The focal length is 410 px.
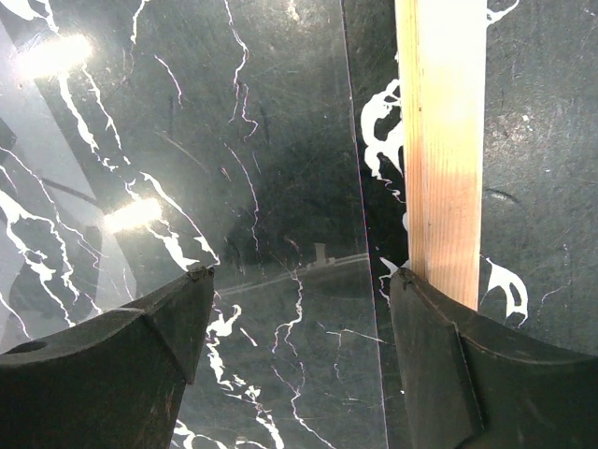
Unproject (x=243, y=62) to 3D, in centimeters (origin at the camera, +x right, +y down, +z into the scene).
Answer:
(-1.7, -5.0, 12.5)

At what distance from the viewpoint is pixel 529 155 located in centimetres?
12.3

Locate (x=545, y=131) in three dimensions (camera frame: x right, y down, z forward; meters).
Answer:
(0.075, -0.028, 0.119)

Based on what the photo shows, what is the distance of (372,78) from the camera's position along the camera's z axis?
0.396 feet

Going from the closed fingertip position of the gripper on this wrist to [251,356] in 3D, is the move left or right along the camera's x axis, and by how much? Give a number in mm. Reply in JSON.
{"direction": "left", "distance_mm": 21}

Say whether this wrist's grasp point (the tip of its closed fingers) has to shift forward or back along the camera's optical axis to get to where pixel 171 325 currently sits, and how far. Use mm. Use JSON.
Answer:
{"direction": "back", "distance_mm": 41}

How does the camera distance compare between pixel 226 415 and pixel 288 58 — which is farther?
pixel 226 415

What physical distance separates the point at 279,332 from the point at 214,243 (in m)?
0.048

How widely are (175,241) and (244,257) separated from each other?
0.091 ft

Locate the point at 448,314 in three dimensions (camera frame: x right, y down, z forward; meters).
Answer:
(0.035, 0.021, 0.094)

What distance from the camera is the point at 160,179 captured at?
0.149 m

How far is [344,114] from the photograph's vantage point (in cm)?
12.7

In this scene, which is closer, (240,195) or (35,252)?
(240,195)

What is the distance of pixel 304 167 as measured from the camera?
0.450ft

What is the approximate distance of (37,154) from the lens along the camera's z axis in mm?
153

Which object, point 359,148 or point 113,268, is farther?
point 113,268

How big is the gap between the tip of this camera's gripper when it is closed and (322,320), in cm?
2.7

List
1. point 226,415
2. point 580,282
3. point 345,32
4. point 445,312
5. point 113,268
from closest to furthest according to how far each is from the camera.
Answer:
1. point 445,312
2. point 345,32
3. point 580,282
4. point 113,268
5. point 226,415

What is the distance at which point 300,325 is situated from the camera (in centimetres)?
16.9

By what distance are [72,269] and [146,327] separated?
102 mm

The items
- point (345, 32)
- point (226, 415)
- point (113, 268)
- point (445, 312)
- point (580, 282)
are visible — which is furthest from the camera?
point (226, 415)

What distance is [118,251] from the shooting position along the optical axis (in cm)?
16.7

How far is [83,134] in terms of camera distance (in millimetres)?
146

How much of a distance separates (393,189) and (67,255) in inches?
5.35

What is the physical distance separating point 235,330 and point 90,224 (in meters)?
0.073

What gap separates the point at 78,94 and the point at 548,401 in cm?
15.4

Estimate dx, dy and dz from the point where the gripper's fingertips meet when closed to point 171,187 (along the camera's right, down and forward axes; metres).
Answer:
(-0.046, -0.033, 0.000)
